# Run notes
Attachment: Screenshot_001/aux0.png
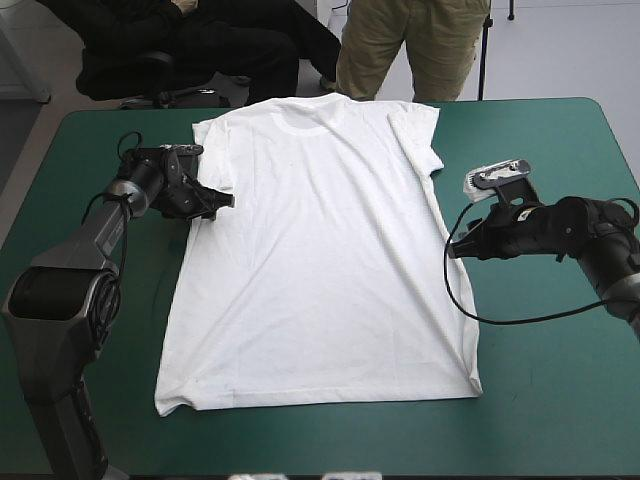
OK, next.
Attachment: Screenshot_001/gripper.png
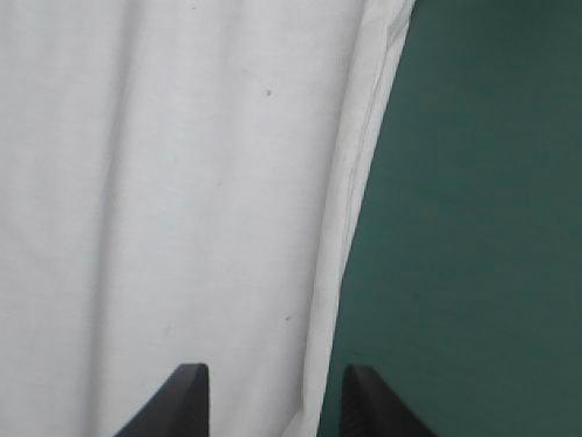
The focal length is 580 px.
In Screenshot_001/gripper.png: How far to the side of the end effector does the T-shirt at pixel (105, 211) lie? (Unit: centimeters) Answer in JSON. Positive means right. {"right_cm": -7.9}
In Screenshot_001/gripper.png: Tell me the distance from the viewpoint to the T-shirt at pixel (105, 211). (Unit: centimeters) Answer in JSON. {"result_cm": 27.5}
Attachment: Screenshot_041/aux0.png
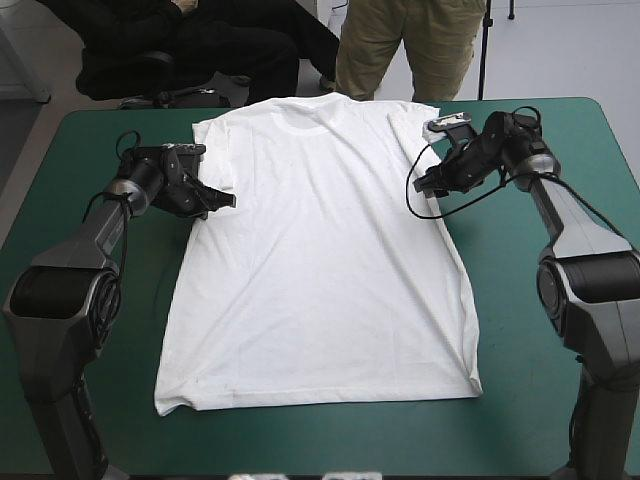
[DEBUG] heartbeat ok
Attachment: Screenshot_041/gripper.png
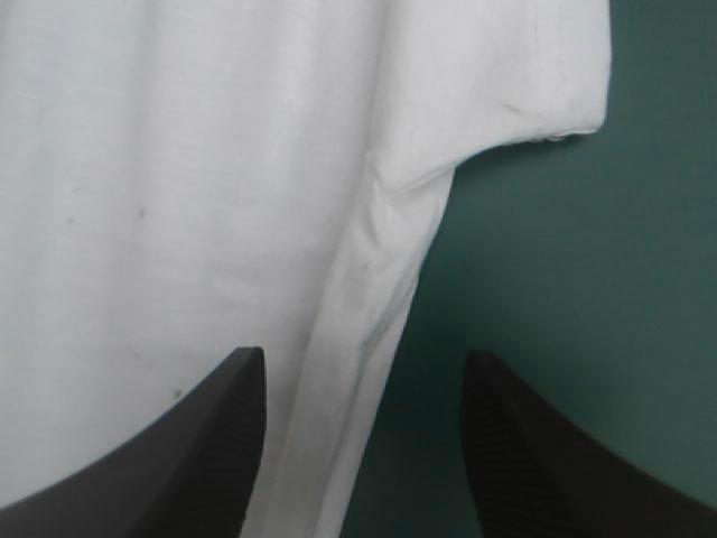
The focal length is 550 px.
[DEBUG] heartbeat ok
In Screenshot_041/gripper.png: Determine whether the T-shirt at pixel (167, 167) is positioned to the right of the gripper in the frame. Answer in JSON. {"result": false}
